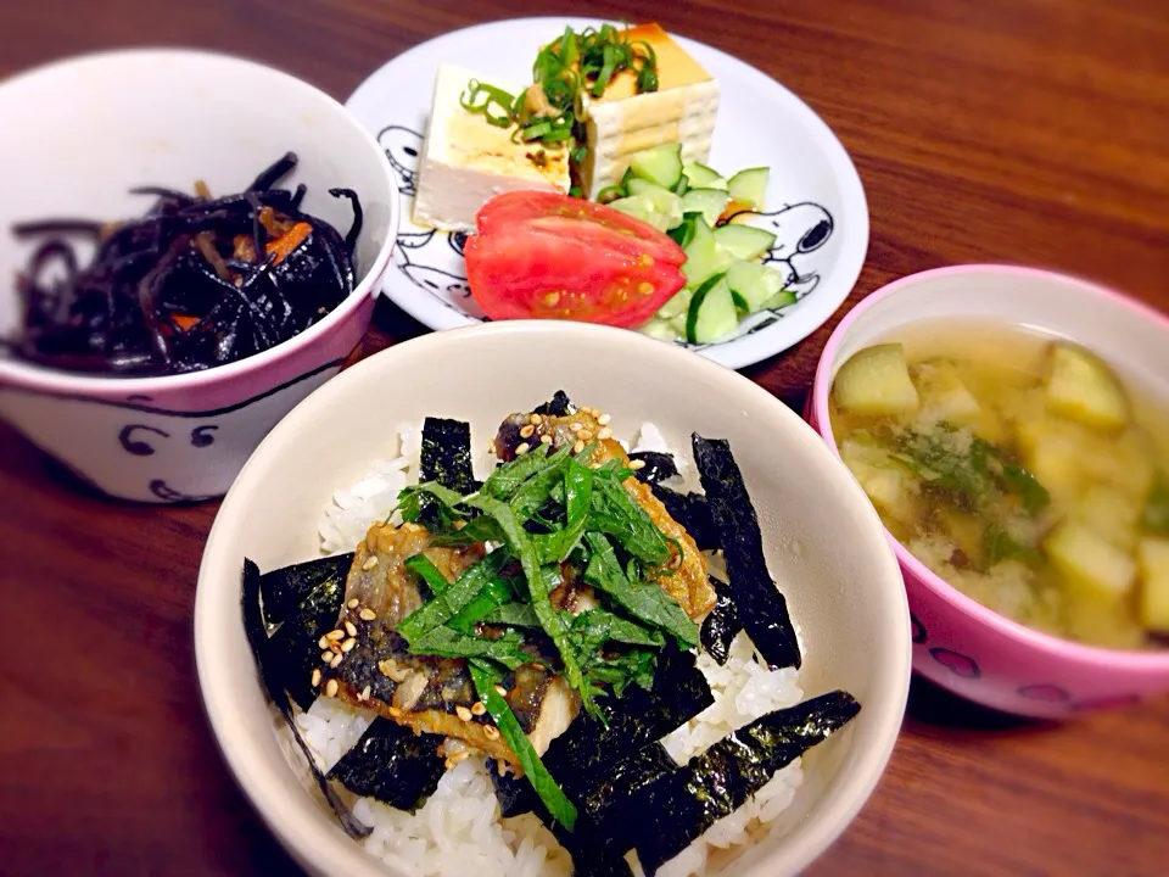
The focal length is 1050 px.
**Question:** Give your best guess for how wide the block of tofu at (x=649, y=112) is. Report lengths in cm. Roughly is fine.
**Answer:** I'd say 4 centimetres.

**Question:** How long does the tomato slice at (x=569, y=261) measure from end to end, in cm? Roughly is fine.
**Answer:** Somewhere around 6 centimetres.

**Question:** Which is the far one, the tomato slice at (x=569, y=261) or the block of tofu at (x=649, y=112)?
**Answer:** Looks like the block of tofu.

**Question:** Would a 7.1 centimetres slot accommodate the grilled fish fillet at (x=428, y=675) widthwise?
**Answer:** yes

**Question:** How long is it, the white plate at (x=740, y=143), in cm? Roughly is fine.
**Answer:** Estimated 17 centimetres.

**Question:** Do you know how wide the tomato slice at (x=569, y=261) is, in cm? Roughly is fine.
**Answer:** I'd put it at 3 centimetres.

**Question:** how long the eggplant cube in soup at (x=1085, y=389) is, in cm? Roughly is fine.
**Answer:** around 3 centimetres

